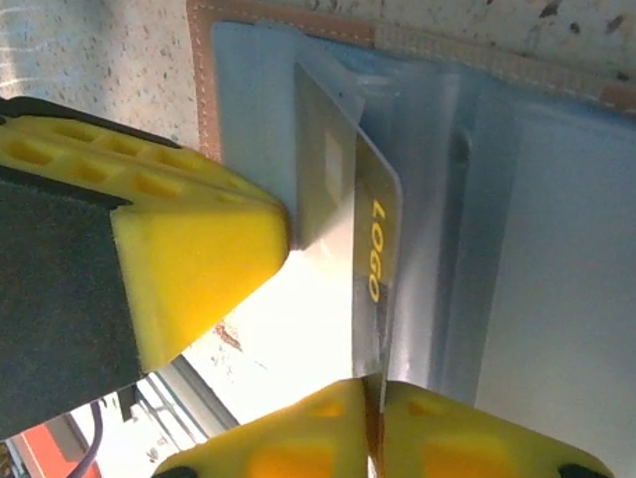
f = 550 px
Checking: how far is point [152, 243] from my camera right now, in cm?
10.0 cm
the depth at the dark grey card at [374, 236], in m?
0.099 m
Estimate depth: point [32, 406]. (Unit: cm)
11.0 cm
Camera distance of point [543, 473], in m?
0.061 m
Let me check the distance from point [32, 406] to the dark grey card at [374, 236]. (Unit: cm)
7.3 cm
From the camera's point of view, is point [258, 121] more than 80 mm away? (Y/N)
Y
